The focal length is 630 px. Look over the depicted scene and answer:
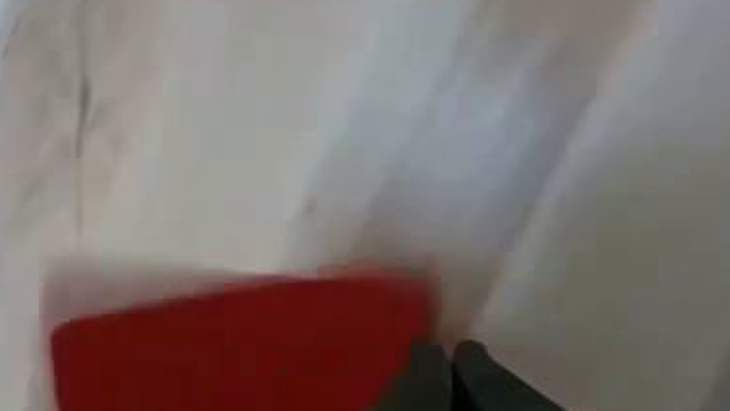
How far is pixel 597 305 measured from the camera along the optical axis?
0.113 meters

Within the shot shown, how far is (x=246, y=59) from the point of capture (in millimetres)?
133

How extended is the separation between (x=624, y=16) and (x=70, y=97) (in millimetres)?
117

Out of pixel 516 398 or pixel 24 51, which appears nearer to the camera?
pixel 516 398

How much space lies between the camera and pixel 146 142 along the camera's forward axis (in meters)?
0.140

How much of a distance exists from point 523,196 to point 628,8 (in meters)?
0.037

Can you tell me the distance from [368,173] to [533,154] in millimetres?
32

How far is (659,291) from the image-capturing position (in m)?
0.110

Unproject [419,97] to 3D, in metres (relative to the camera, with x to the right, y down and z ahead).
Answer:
(0.010, -0.020, 0.123)

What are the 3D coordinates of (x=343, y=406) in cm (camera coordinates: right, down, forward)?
(-0.4, 4.0, 12.3)

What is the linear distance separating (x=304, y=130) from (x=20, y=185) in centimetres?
7.2

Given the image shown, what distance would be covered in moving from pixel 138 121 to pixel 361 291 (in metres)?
0.062

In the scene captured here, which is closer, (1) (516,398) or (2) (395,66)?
(1) (516,398)

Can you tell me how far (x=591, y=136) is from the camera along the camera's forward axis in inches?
4.47

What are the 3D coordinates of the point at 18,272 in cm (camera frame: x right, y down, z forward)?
(-8.2, 1.6, 15.0)

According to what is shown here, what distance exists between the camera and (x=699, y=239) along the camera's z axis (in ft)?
0.355

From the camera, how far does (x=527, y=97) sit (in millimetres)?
117

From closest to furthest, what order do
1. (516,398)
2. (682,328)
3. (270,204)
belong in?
(516,398), (682,328), (270,204)

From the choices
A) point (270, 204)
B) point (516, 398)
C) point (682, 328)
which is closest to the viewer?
point (516, 398)

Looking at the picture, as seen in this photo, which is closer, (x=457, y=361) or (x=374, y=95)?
(x=457, y=361)

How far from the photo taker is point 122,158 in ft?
0.464

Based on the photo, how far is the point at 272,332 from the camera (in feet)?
0.418
